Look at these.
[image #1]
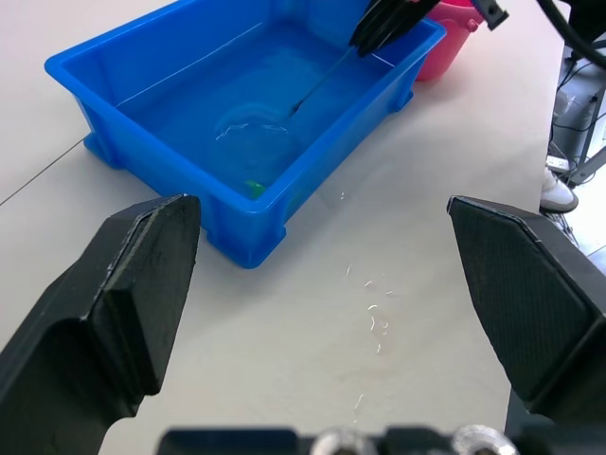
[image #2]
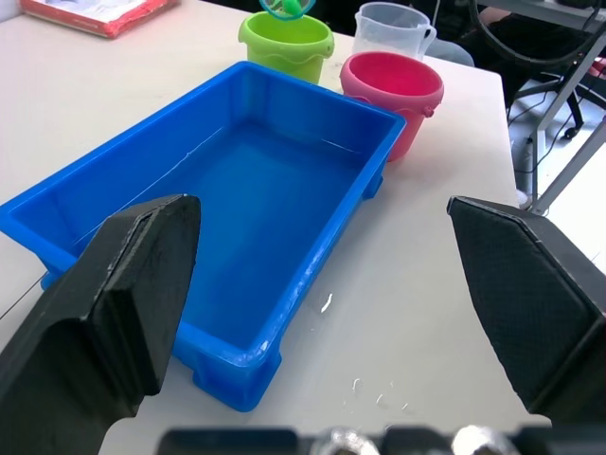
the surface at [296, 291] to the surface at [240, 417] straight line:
3 in
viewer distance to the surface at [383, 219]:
13 in
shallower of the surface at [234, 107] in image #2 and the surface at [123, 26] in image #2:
The surface at [234, 107] in image #2
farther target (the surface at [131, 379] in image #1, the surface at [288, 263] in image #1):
The surface at [288, 263] in image #1
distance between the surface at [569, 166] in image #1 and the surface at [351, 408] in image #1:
60 in
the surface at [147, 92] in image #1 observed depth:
10 in
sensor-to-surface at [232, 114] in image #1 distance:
11 in
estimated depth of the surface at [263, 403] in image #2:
8 in
